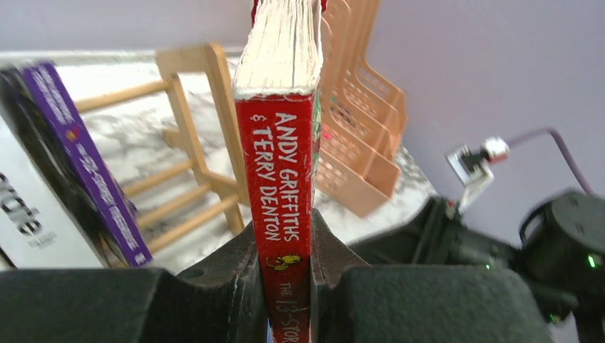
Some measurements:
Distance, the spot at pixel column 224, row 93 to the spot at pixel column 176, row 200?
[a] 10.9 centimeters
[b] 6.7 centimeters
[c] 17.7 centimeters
c

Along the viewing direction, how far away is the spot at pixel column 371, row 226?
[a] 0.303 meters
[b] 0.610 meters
b

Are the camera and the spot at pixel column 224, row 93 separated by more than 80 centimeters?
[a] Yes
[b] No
b

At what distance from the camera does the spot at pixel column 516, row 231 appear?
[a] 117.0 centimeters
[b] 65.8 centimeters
b

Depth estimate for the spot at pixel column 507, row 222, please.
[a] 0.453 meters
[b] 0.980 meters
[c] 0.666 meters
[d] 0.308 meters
c

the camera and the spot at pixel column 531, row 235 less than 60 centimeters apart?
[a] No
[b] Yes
b

